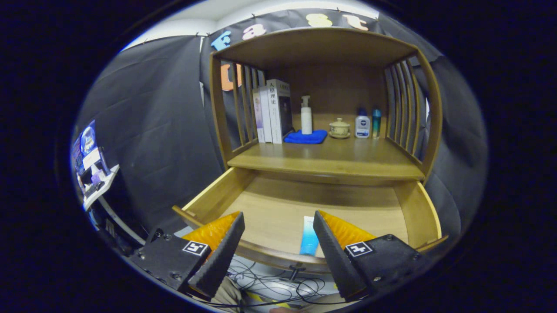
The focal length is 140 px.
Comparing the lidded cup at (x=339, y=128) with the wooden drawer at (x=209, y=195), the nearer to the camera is the wooden drawer.
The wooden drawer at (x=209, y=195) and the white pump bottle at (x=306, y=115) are 469 mm apart.
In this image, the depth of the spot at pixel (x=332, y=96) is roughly 496 mm.
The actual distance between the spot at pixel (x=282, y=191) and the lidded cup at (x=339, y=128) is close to 325 mm.
